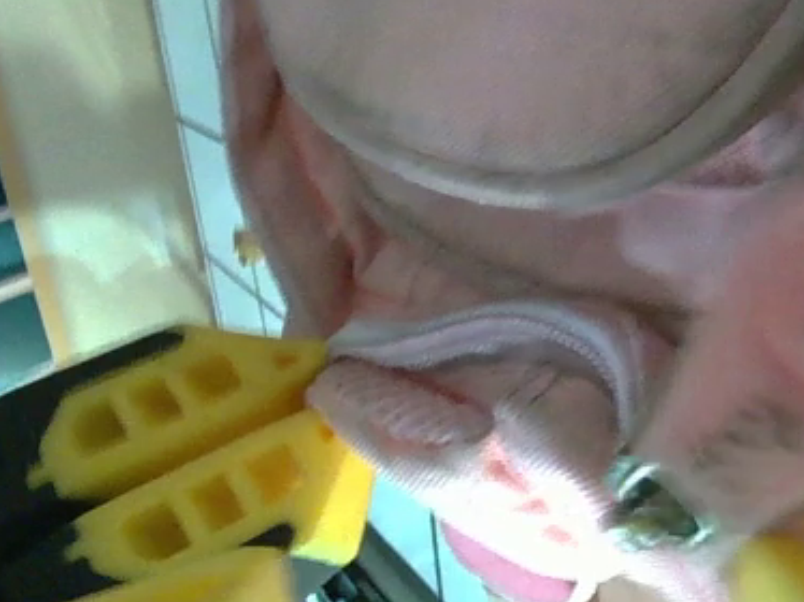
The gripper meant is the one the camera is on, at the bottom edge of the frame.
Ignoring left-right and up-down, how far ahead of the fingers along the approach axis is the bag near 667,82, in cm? Approximately 5.7 centimetres.
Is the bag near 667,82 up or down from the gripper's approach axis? It's up in the gripper's frame.
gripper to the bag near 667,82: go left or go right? I'm going with right.
